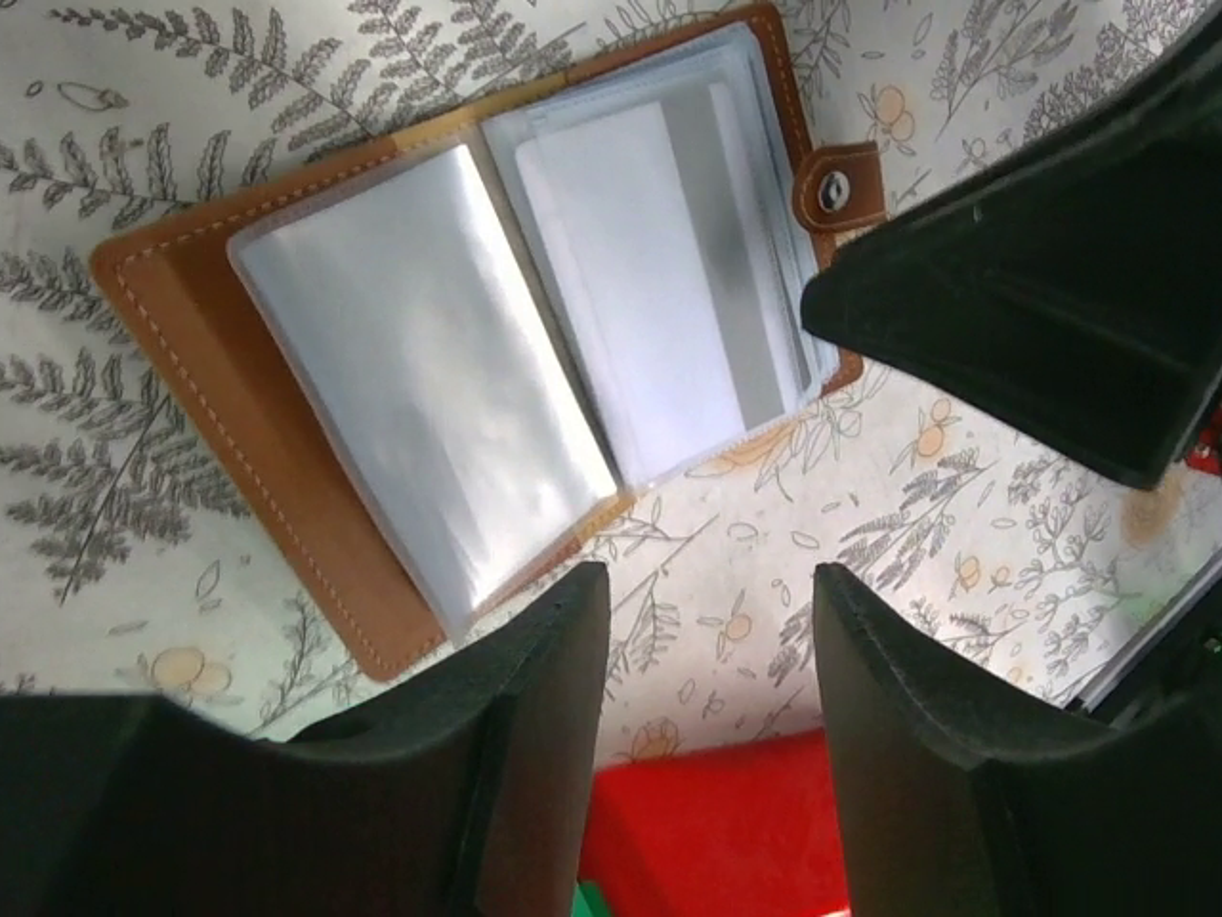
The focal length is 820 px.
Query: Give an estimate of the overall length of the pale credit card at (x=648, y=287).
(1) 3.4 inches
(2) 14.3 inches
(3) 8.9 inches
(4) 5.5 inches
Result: 1
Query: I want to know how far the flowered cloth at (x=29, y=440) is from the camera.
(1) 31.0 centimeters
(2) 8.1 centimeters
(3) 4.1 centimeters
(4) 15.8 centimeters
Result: 4
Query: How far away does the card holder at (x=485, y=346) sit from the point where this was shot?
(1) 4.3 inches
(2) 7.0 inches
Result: 2
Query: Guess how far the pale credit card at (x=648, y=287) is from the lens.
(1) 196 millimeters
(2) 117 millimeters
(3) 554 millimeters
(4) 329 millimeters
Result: 1
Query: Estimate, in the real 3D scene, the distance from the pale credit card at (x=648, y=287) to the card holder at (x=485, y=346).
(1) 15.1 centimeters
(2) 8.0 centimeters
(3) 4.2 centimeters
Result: 3
